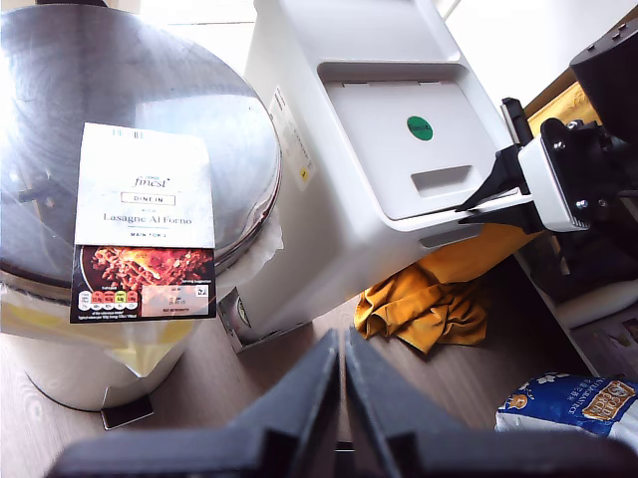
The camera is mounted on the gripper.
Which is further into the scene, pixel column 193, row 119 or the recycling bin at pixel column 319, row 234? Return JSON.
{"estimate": "recycling bin at pixel column 319, row 234"}
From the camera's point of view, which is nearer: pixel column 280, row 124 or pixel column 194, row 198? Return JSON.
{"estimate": "pixel column 194, row 198"}
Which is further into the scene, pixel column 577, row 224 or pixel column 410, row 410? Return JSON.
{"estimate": "pixel column 577, row 224"}
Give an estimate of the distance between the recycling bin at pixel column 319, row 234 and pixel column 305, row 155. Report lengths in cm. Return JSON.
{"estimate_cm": 9.3}
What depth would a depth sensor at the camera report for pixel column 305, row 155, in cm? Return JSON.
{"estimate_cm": 52.2}
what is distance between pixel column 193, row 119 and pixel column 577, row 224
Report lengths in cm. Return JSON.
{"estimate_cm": 33.6}
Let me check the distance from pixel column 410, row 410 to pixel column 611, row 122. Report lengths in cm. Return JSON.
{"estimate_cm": 35.6}
